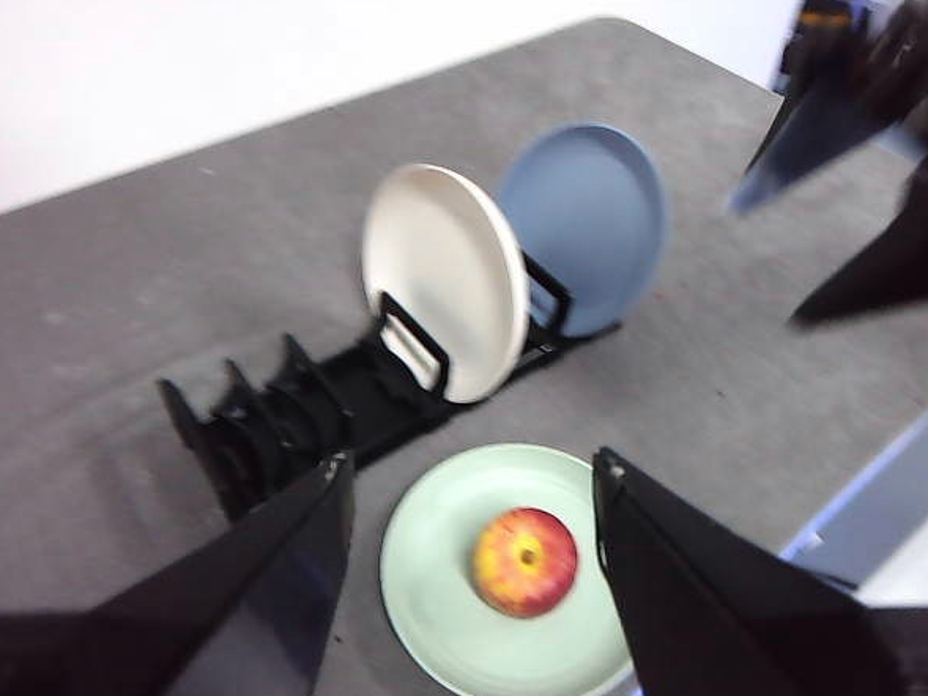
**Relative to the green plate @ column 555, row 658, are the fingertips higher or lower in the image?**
higher

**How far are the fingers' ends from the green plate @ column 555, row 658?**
57 millimetres

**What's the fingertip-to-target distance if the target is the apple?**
31 millimetres

